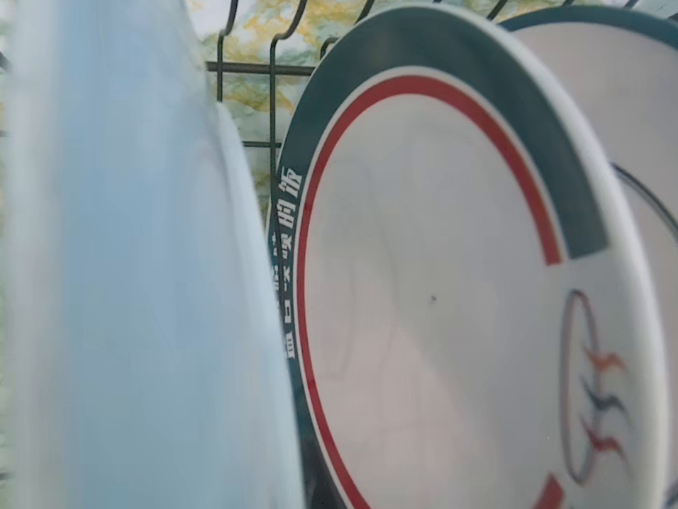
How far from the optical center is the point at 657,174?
0.464ft

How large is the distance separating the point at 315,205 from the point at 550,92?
0.111 metres

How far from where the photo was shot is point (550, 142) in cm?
10.1

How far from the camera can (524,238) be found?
113 millimetres

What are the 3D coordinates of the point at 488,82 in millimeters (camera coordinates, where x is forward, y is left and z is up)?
(111, -32, 36)

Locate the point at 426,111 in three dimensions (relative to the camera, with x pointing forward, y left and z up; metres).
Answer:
(0.130, -0.022, 0.036)

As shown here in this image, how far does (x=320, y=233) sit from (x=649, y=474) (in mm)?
125

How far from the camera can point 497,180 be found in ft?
0.382

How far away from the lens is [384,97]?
0.144m

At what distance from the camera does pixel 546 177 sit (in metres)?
0.105

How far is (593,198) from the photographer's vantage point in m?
0.095

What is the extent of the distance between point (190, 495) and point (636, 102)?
14.2cm

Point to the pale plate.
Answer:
[128,224]

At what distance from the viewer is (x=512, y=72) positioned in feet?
0.343
